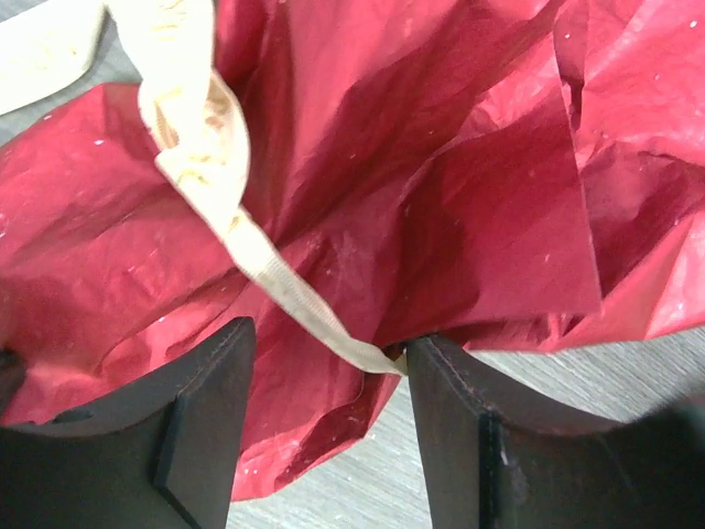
What's the range from the camera to point column 291, row 153? Give it in mm. Number only. -> 132
Which one is closer up, point column 528, row 330 or point column 597, row 104? -> point column 528, row 330
Need depth of point column 589, row 386 from the camera. Give it in mm. Number only. -> 236
